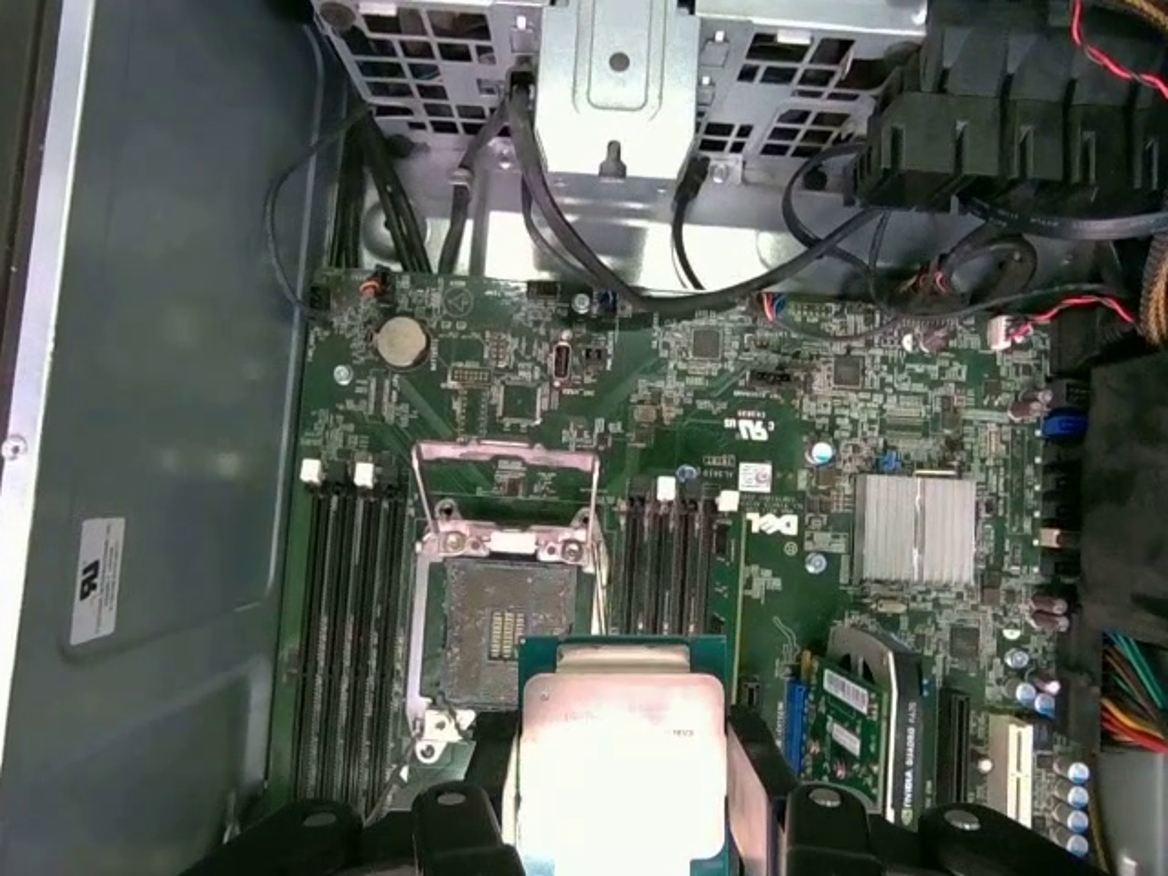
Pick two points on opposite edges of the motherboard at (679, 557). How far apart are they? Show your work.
True size ≈ 30.2 cm
Opposite edges: (288, 538), (1041, 575)
Size in pixels = √((1041 − 288)² + (575 − 538)²) = 754 px
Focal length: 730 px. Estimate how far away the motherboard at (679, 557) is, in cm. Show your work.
Distance = focal length × true size / size in pixels = 730 × 30.2 / 754 = 29.2 cm
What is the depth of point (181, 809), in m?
0.23
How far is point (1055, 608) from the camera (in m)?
0.28
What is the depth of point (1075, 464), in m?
0.28
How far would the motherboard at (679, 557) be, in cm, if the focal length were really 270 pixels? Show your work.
Distance = focal length × true size / size in pixels = 270 × 30.2 / 754 = 10.8 cm
